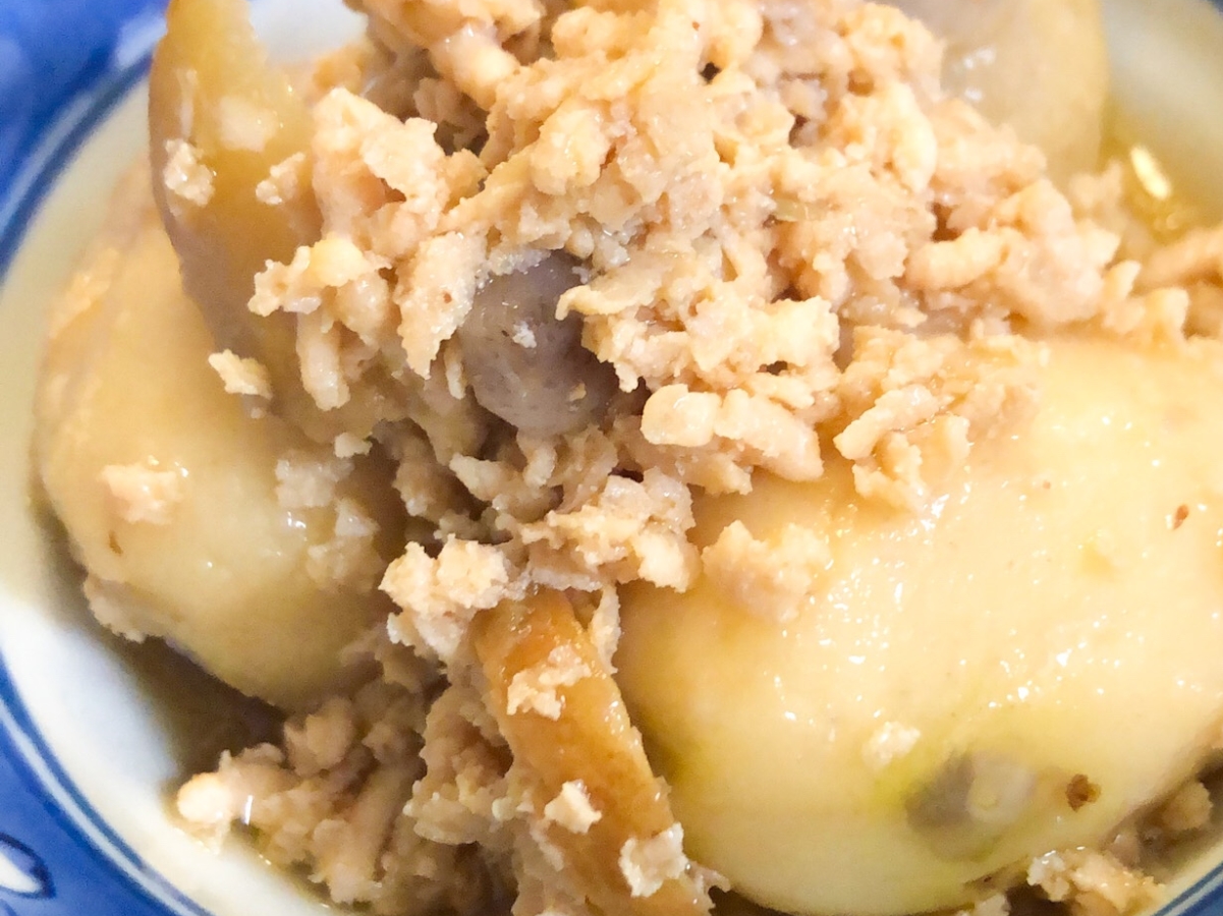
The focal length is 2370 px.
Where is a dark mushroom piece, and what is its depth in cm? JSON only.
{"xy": [534, 351], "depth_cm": 15.9}
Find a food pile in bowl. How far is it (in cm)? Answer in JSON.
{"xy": [709, 390], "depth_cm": 15.9}
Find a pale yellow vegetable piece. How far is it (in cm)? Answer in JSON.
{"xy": [996, 642], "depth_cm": 16.3}
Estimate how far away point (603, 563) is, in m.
0.16
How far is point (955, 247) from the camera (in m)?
0.17
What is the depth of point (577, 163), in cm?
15.1
